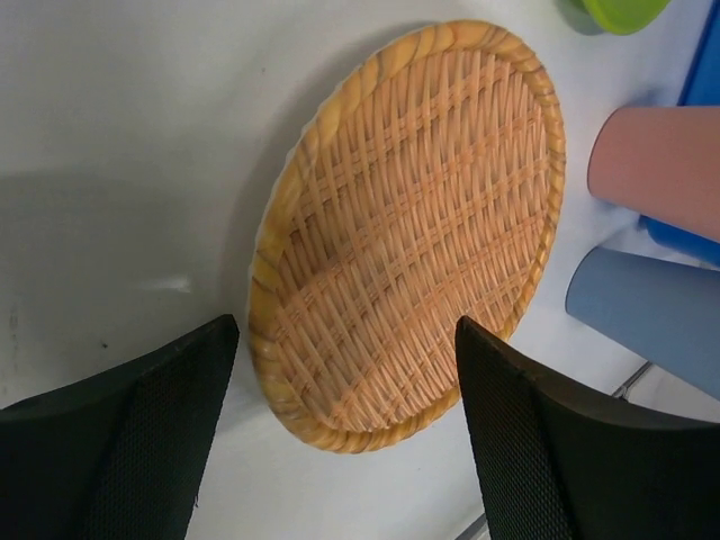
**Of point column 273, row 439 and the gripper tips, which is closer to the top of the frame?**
The gripper tips

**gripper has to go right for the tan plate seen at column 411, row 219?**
Yes

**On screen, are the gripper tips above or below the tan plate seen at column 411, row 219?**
Below

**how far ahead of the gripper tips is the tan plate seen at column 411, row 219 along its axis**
Around 4.6 cm

